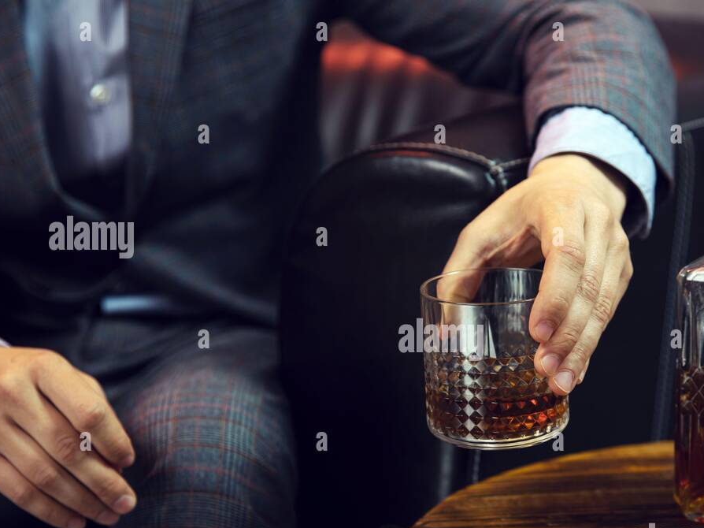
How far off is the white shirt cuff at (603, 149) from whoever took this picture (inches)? 38.6 in
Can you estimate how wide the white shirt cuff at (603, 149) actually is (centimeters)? 7.7 cm
